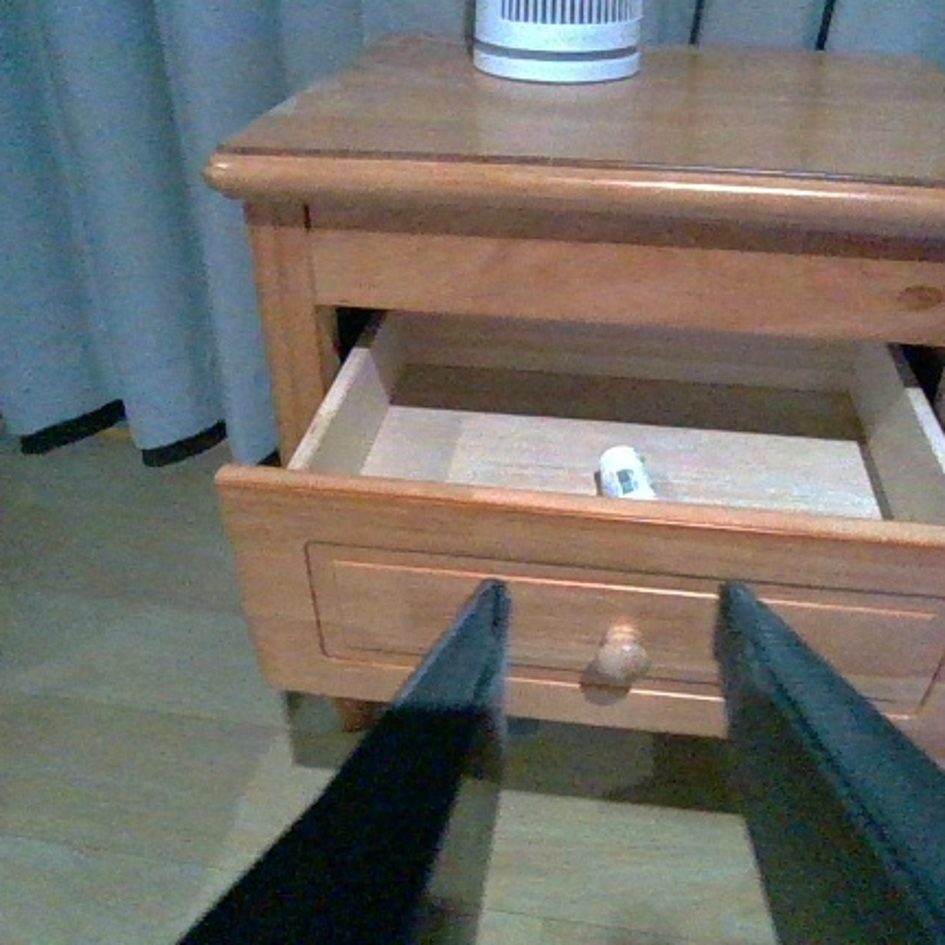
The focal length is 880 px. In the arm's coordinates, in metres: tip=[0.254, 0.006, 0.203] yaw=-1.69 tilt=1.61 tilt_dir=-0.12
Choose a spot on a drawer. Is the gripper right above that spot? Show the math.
Drawer: pixel (639, 538)
Going straight down, the gripper lands: below the picture
Offset right in the picture ≈ 0.045 m
Offset up in the picture ≈ 0.229 m
Picture right, in the arm's axes = (cos(yaw), sin(yaw)) = (cos(-1.69), sin(-1.69)) = (-0.119, -0.993)
Picture up, in the arm's axes = (-sin(yaw), cos(yaw)) = (0.993, -0.119)
Move = offset right * picture right + offset up * picture up = 0.045 * (-0.119, -0.993) + 0.229 * (0.993, -0.119) = (0.222, -0.072) m
New position = tip + move = (0.254, 0.006) + (0.222, -0.072) = (0.476, -0.066) m
Distance to move = sqrt(0.222^2 + (-0.072)^2) = 0.233 m
Lined up (within 0.02 m)? 0.233 >= 0.02, so no
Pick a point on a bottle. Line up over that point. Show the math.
Bottle: pixel (621, 472)
Going straight down, the gripper lands: below the picture
Offset right in the picture ≈ 0.055 m
Offset up in the picture ≈ 0.369 m
Picture right, in the arm's axes = (cos(yaw), sin(yaw)) = (cos(-1.69), sin(-1.69)) = (-0.119, -0.993)
Picture up, in the arm's axes = (-sin(yaw), cos(yaw)) = (0.993, -0.119)
Move = offset right * picture right + offset up * picture up = 0.055 * (-0.119, -0.993) + 0.369 * (0.993, -0.119) = (0.360, -0.099) m
New position = tip + move = (0.254, 0.006) + (0.360, -0.099) = (0.614, -0.093) m
Distance to move = sqrt(0.360^2 + (-0.099)^2) = 0.373 m
Lined up before the move (within 0.02 m)? 0.373 >= 0.02, so no
